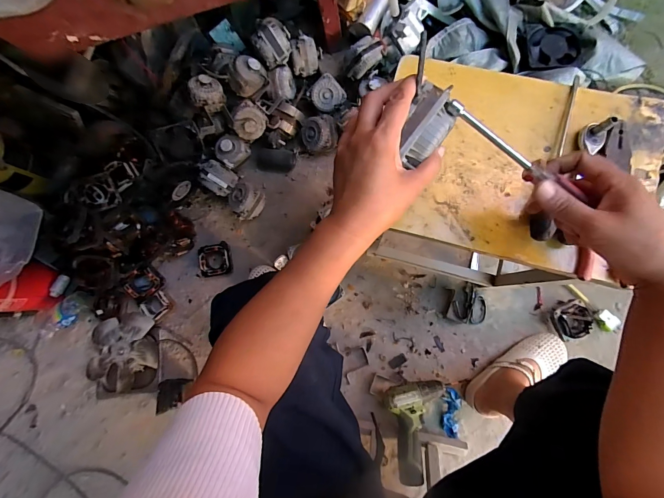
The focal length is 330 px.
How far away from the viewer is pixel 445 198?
40.9 cm

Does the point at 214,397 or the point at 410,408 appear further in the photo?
the point at 410,408

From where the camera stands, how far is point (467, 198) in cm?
40.8

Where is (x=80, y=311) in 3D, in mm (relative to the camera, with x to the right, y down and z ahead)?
(-667, 165, 874)

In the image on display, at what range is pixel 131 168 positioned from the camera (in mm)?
823

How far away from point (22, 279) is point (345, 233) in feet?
2.992

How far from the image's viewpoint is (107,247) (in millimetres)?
764

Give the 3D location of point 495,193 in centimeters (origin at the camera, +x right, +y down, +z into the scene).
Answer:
(20.2, -6.9, 40.8)

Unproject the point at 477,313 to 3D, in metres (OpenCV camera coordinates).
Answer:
(0.354, 0.158, 0.802)

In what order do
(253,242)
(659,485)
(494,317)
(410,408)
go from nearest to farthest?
(659,485)
(410,408)
(494,317)
(253,242)

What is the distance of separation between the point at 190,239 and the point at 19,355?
1.924 feet

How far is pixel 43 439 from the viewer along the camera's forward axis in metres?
0.857

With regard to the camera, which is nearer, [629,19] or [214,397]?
[214,397]

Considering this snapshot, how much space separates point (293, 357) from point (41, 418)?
0.966 metres

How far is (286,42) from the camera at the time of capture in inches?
30.84

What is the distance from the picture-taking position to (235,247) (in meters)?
0.889

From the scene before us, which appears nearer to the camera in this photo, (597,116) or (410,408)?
(597,116)

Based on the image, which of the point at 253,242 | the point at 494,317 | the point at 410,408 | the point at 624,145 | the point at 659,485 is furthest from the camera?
the point at 253,242

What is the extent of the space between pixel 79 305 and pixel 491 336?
1058mm

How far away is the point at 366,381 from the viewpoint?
2.630ft

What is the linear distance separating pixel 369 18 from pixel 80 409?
1.236m

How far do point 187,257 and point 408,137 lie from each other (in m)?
0.758

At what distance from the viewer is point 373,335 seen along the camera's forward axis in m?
0.830
